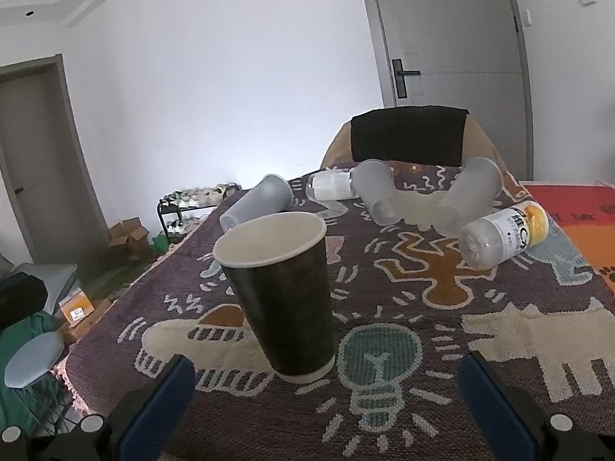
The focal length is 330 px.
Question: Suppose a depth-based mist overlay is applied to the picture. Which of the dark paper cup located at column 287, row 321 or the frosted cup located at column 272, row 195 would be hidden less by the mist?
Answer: the dark paper cup

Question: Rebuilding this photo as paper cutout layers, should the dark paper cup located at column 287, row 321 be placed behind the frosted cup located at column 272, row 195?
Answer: no

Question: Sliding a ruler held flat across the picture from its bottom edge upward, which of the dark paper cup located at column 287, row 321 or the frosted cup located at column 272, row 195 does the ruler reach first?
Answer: the dark paper cup

